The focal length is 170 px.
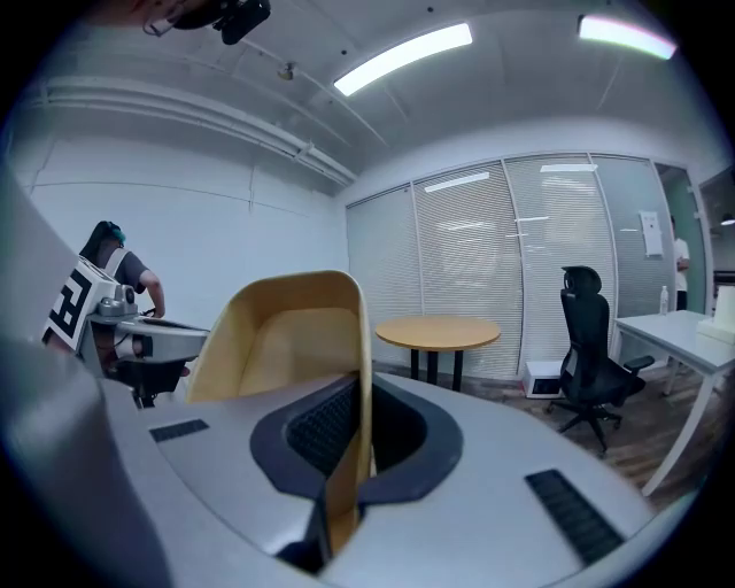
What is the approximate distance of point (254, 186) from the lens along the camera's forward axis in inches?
67.13

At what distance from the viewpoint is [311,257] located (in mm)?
2305

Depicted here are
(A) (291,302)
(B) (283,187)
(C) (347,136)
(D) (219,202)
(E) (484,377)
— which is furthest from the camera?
(C) (347,136)

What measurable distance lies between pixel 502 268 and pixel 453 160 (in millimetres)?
1392

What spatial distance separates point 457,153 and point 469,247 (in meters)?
1.19

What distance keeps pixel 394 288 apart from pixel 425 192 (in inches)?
50.23

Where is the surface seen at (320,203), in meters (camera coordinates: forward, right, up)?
(2.503, -0.735, 1.354)

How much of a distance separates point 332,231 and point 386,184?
1072mm

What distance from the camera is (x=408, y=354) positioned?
2165 mm

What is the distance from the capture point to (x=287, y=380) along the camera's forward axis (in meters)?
0.14

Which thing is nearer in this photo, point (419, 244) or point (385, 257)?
point (419, 244)

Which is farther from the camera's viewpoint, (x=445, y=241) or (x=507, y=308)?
(x=445, y=241)

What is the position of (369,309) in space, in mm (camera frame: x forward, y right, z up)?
(2459, 17, -274)

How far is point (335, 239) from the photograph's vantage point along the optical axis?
2.66 metres

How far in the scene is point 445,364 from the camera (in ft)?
6.19

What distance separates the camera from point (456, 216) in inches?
68.47

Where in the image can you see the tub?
(287, 334)

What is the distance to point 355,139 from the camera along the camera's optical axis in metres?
2.41
